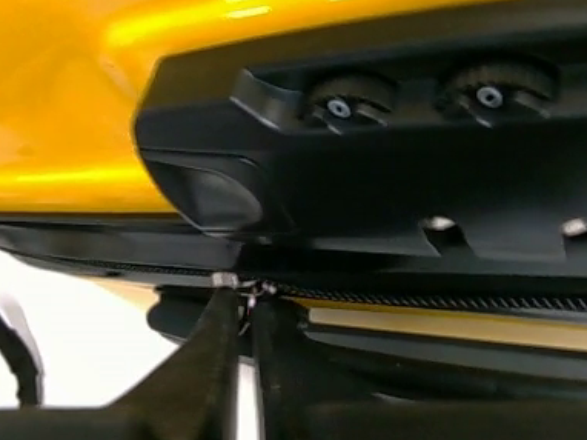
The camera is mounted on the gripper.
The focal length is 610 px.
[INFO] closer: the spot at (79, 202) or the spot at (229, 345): The spot at (229, 345)
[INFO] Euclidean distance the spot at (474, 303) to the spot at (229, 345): 1.9 inches
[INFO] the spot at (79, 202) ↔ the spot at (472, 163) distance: 4.1 inches
